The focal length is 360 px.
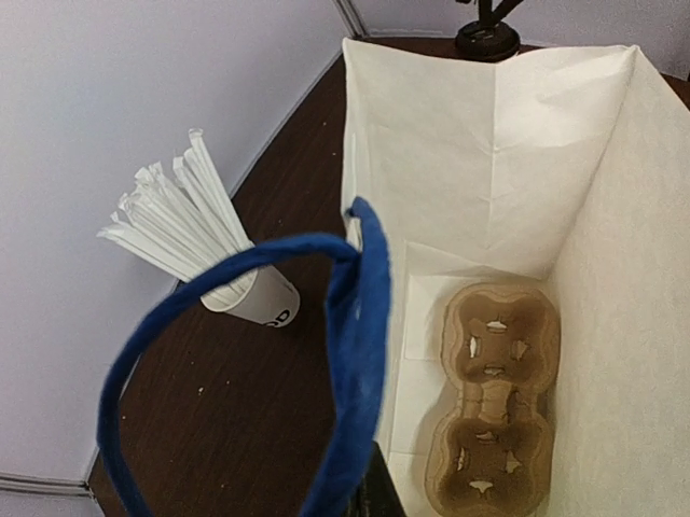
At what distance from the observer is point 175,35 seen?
447mm

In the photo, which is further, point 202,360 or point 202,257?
point 202,360

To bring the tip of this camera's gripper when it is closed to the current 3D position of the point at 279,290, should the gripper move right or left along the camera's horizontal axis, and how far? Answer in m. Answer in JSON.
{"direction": "left", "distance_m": 0.088}

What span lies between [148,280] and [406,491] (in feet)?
1.728

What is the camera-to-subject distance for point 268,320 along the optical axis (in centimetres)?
42.6

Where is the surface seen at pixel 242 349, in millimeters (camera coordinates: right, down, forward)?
(-154, 109, 472)

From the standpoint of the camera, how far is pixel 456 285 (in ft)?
1.177

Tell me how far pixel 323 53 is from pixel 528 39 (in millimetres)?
427

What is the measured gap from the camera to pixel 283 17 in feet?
1.908

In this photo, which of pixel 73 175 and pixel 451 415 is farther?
pixel 73 175

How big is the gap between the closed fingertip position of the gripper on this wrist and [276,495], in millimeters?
361

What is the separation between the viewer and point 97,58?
0.372 meters

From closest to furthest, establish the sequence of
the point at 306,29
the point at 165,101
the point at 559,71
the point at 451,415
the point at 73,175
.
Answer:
the point at 559,71, the point at 451,415, the point at 73,175, the point at 165,101, the point at 306,29

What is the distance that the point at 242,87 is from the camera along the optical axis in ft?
1.916

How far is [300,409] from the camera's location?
40.3 cm

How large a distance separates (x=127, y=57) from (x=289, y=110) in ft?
1.140

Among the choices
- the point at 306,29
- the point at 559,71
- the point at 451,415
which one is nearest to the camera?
the point at 559,71

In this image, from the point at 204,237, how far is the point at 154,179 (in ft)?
0.257

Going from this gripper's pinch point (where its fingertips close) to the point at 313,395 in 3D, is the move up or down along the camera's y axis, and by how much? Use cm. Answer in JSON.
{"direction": "down", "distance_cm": 9.4}

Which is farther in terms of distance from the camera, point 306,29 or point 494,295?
point 306,29

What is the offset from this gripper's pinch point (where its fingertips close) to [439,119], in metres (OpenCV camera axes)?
(0.045, -0.135, 0.090)

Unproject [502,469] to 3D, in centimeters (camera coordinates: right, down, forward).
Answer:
(13.6, 18.2, 27.9)

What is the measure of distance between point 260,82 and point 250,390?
54.0cm

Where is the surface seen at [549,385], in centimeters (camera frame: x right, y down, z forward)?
(17.6, 10.5, 28.5)

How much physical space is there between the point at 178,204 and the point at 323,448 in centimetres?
29.9

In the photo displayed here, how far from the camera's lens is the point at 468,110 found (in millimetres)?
173

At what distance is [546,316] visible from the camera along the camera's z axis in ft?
0.985
